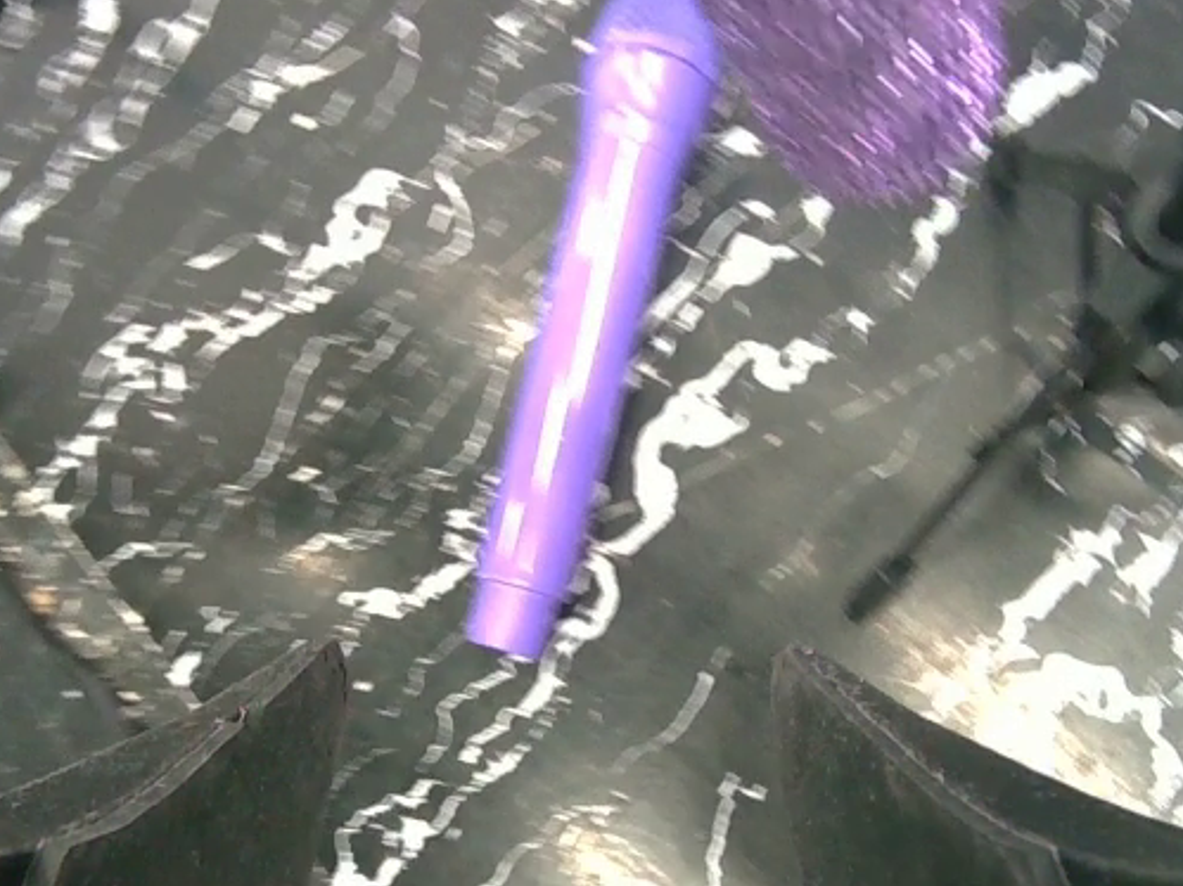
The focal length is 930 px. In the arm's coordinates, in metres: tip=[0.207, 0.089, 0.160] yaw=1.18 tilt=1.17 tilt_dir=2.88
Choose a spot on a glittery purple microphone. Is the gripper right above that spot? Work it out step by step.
Glittery purple microphone: at (871, 62)
Spot straight below the gripper: (695, 735)
Error right in the image ≈ 0.055 m
Error up in the image ≈ 0.072 m
Image right, in the arm's axes = (cos(yaw), sin(yaw)) = (cos(1.18), sin(1.18)) = (0.381, 0.925)
Image up, in the arm's axes = (-sin(yaw), cos(yaw)) = (-0.925, 0.381)
Move = error right × image right + error up × image up = 0.055 × (0.381, 0.925) + 0.072 × (-0.925, 0.381) = (-0.046, 0.078) m
Target = tip + move = (0.207, 0.089) + (-0.046, 0.078) = (0.161, 0.167) m
Distance to move = √((-0.046)² + 0.078²) = 0.091 m
Lined up (within 0.02 m)? 0.091 ≥ 0.02, so no
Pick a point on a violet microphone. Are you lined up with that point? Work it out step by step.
Violet microphone: at (653, 62)
Spot straight below the gripper: (695, 735)
Error right in the image ≈ 0.002 m
Error up in the image ≈ 0.211 m
Image right, in the arm's axes = (cos(yaw), sin(yaw)) = (cos(1.18), sin(1.18)) = (0.381, 0.925)
Image up, in the arm's axes = (-sin(yaw), cos(yaw)) = (-0.925, 0.381)
Move = error right × image right + error up × image up = 0.002 × (0.381, 0.925) + 0.211 × (-0.925, 0.381) = (-0.194, 0.082) m
Target = tip + move = (0.207, 0.089) + (-0.194, 0.082) = (0.013, 0.171) m
Distance to move = √((-0.194)² + 0.082²) = 0.211 m
Lined up (within 0.02 m)? 0.211 ≥ 0.02, so no
